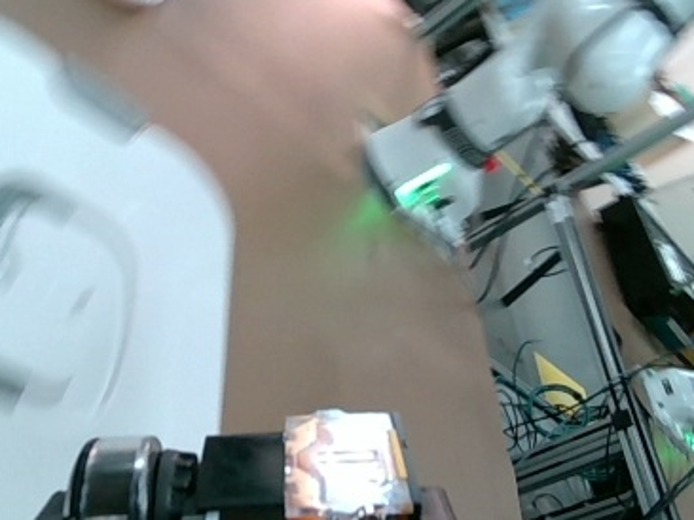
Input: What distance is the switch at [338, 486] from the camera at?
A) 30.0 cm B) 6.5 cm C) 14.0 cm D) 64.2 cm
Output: C
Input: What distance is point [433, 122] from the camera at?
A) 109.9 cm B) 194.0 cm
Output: A
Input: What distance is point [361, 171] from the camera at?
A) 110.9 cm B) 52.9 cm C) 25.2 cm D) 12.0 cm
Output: A
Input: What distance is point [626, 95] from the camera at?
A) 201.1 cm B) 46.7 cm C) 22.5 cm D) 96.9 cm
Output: D
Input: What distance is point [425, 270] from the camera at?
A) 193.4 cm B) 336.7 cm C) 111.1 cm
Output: C
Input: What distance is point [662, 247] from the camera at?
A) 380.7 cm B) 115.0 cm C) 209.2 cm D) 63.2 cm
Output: C
